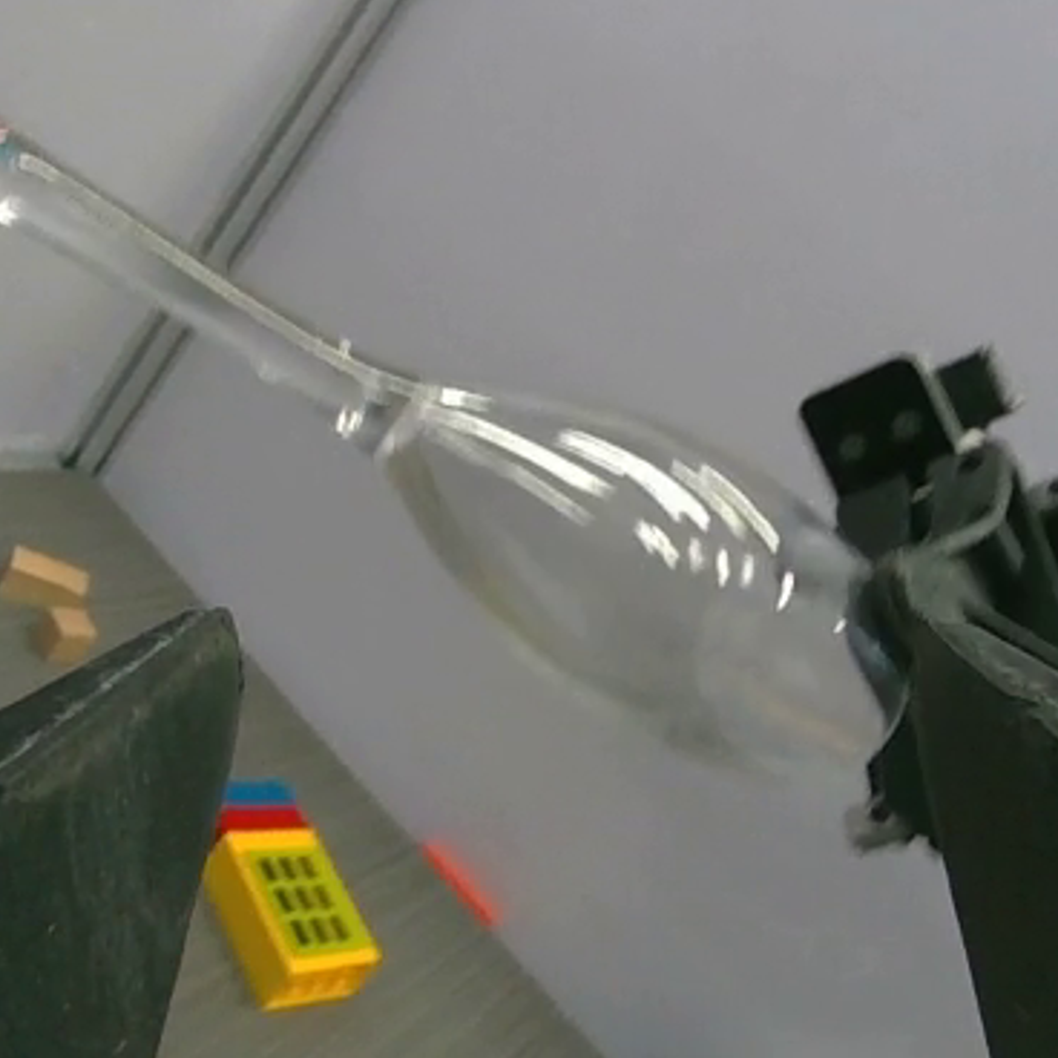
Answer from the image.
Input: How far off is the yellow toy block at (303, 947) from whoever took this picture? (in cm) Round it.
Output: 68 cm
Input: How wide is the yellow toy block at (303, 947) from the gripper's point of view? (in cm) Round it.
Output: 7 cm
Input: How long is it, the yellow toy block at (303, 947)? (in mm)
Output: 106 mm
